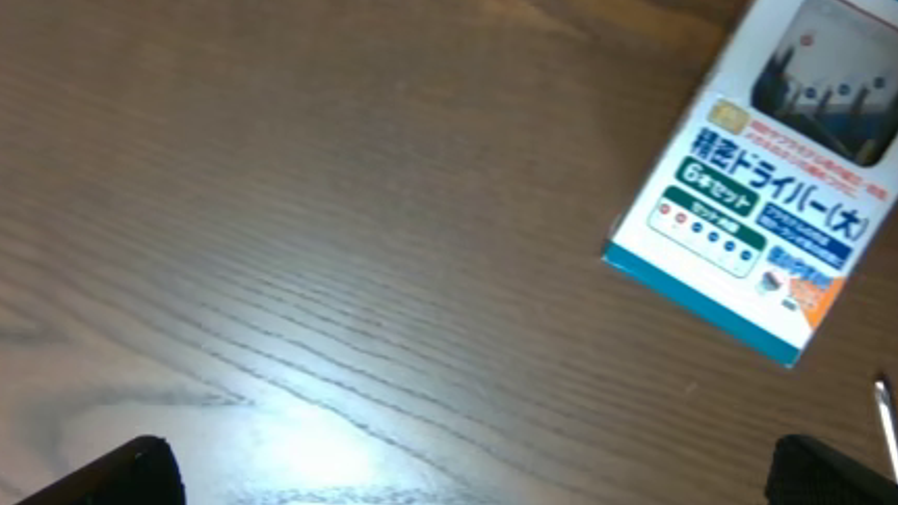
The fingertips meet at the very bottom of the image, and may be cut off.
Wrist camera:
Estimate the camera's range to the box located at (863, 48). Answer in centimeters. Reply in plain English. Somewhere near 22.3cm.
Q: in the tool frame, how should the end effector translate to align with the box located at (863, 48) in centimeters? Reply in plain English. Shift 13.3cm to the right and 3.8cm up.
